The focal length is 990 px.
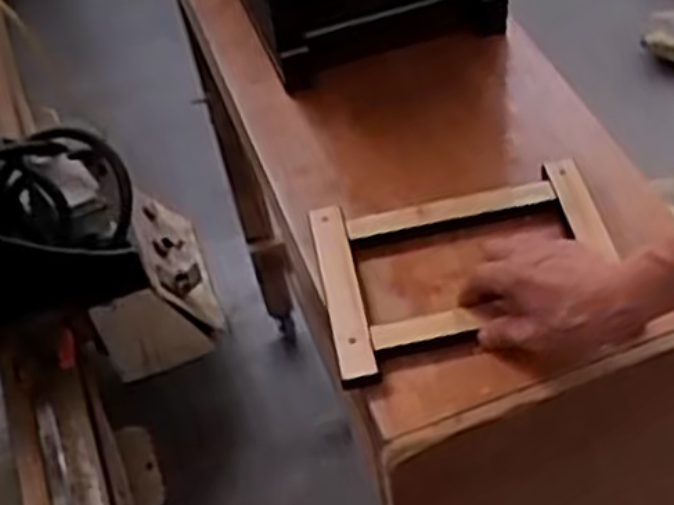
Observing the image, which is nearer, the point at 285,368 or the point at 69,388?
the point at 69,388

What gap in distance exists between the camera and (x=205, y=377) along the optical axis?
1.859 m

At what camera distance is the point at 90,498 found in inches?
56.12

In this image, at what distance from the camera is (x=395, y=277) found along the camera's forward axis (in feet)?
2.718

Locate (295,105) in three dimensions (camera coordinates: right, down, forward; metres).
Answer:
(-0.041, -0.147, 1.000)

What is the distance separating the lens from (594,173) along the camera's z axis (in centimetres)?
91.5

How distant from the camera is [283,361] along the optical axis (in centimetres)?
187.6

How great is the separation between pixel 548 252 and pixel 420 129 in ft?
1.062

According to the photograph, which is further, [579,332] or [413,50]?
[413,50]

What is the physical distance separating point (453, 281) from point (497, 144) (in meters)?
0.239

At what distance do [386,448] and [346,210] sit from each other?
238 mm

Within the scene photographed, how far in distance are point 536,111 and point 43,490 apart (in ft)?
2.852

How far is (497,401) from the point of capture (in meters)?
0.729

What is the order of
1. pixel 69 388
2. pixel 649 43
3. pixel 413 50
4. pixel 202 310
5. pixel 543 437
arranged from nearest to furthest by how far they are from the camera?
pixel 543 437 < pixel 413 50 < pixel 69 388 < pixel 202 310 < pixel 649 43

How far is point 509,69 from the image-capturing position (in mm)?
1025

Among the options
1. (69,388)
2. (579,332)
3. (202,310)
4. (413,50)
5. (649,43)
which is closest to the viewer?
(579,332)

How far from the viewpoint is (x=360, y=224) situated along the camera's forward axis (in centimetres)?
85.1

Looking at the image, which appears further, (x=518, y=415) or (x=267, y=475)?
(x=267, y=475)

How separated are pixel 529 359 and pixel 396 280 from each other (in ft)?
0.472

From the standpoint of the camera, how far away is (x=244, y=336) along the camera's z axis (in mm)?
1905

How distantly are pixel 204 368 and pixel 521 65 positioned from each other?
1.036 meters

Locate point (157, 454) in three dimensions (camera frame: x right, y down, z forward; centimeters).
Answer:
(-31.5, 35.7, 178.8)

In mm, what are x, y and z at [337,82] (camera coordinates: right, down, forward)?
(1, -173, 1011)
